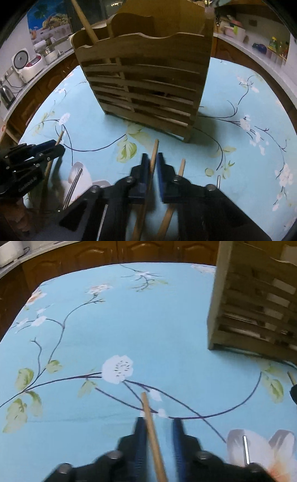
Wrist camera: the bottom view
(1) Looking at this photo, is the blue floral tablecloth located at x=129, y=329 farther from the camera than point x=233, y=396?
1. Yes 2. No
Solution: 1.
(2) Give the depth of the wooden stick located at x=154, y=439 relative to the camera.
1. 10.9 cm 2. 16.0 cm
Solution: 1.
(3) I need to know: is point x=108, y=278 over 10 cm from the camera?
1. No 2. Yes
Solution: 2.
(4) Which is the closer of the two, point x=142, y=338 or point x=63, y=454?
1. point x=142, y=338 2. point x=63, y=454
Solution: 2.
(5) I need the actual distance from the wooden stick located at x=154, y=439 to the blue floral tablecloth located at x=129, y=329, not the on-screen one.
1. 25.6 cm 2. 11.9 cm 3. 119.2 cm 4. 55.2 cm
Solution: 2.
